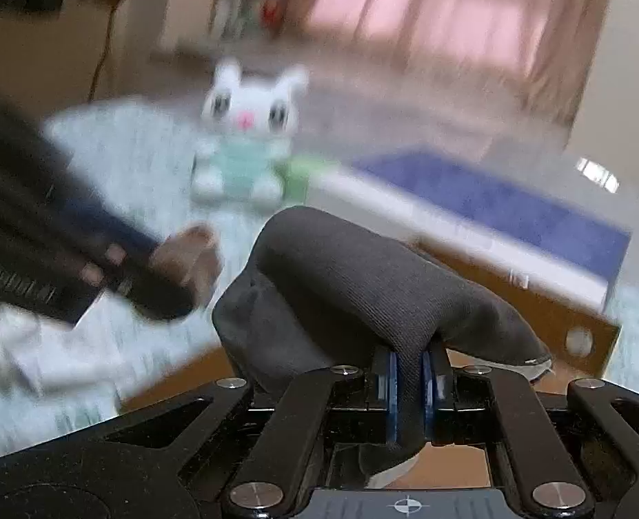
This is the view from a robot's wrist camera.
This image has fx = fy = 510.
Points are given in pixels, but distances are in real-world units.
point-to-point distance the spot at (140, 211)–the spot at (203, 56) - 127.4 cm.
the spot at (63, 461) vs the spot at (140, 211) nearer - The spot at (63, 461).
camera depth of the spot at (413, 194) - 61.1 cm.
the spot at (402, 127) depth - 114.3 cm.
camera range gap the spot at (203, 56) over the spot at (325, 402) - 158.2 cm.
